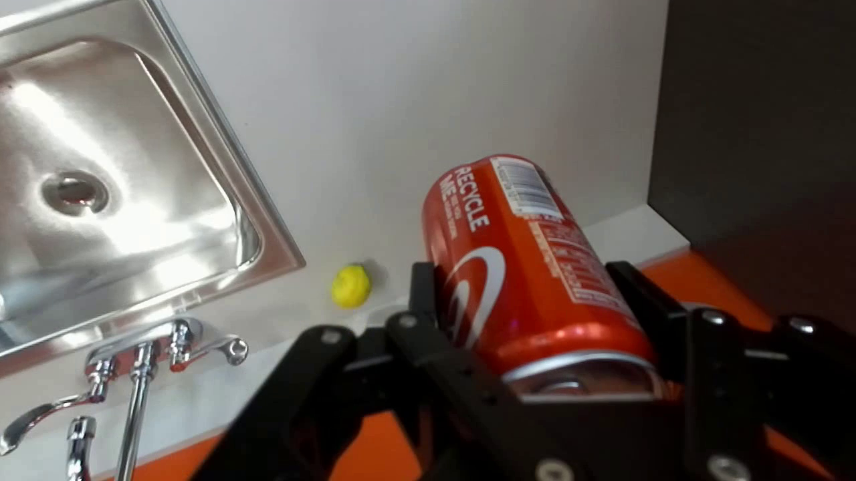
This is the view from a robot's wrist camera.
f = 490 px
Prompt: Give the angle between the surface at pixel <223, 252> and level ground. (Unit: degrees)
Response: 58°

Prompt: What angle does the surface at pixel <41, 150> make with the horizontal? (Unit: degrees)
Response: 10°

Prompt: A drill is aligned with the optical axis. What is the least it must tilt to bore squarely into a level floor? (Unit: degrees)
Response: 42°

